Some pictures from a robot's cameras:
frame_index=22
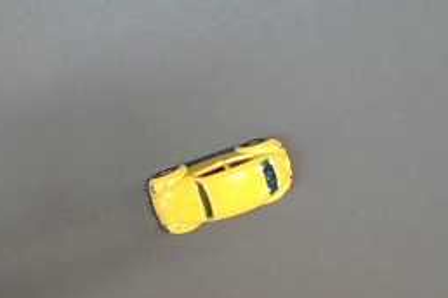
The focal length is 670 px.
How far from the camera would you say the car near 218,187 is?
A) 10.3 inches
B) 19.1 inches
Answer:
B
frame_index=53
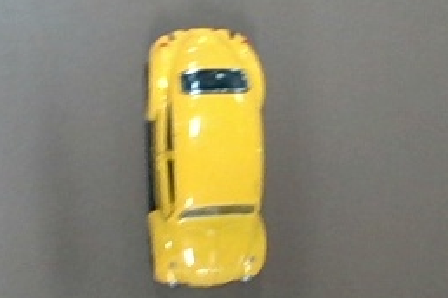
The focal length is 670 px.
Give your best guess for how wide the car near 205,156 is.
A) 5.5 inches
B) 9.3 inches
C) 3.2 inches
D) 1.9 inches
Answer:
D
